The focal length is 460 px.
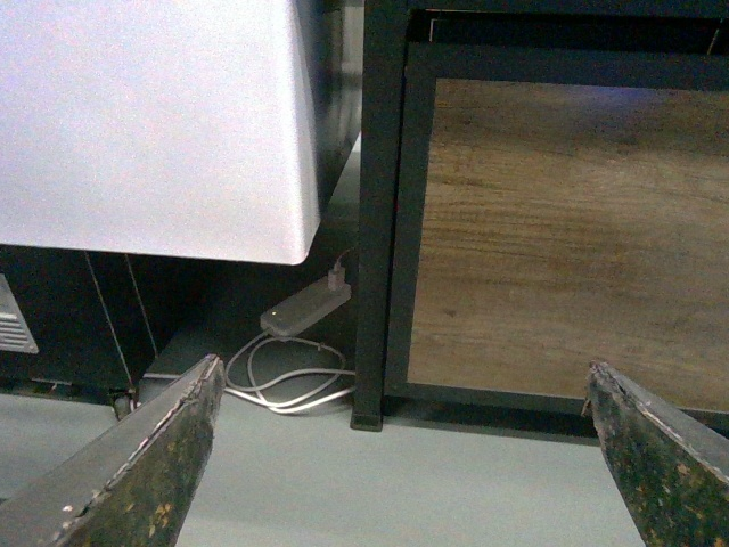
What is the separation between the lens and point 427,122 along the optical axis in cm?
44.8

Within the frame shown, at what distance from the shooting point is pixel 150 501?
0.238 ft

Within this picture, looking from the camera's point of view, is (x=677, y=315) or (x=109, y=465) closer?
(x=109, y=465)

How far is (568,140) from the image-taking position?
441mm

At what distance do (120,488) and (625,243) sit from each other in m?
0.53

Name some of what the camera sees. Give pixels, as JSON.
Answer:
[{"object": "white cabinet", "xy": [149, 114]}, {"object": "coiled white cable", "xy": [291, 382]}, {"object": "grey floor", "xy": [343, 491]}]

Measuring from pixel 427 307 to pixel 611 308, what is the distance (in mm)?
215

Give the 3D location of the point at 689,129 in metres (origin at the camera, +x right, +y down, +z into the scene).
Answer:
(0.307, -0.140, 0.424)

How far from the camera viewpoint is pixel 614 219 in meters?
0.47

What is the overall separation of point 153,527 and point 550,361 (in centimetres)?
58.5

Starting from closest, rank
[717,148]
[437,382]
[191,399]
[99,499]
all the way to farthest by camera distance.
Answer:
[99,499]
[191,399]
[717,148]
[437,382]

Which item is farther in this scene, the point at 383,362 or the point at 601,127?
the point at 383,362

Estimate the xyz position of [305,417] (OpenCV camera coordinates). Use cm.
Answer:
(-9.7, 23.2, 75.5)

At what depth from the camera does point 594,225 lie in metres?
0.48

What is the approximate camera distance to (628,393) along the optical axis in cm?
8.7

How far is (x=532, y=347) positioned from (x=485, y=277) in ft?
0.40

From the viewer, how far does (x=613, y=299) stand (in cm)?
52.6

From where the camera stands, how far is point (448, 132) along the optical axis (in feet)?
1.48
